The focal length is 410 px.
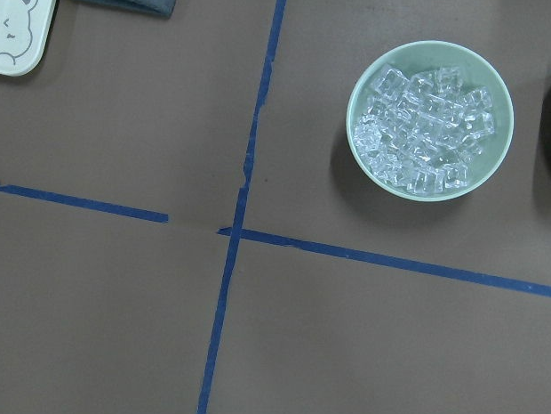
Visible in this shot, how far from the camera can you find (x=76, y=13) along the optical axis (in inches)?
17.42

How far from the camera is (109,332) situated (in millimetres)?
426

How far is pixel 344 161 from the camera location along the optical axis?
0.406 metres

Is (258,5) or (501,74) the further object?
(258,5)

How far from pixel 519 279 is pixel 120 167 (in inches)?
16.08

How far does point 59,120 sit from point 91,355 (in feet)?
0.821

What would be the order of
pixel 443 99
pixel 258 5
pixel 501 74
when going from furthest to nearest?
pixel 258 5 > pixel 501 74 > pixel 443 99

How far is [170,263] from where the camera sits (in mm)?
422

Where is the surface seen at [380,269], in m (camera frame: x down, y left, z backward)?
(0.060, -0.102, -0.399)

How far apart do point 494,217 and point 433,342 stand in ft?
0.432

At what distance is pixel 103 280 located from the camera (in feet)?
1.406

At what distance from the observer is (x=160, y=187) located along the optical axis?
0.425 m

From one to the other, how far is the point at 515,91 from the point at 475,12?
86mm

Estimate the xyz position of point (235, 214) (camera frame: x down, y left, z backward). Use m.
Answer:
(0.007, 0.040, -0.416)

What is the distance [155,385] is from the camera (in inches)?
16.48

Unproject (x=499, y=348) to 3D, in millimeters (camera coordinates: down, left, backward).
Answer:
(132, -210, -384)

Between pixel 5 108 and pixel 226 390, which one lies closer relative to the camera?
pixel 226 390

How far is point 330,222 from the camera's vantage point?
40.5 centimetres

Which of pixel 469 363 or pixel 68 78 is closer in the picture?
pixel 469 363

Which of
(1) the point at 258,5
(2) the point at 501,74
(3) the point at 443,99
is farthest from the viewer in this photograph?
(1) the point at 258,5

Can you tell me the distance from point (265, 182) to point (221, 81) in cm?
11.4

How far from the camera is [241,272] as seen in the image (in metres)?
0.413

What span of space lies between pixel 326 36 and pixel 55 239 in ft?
1.155
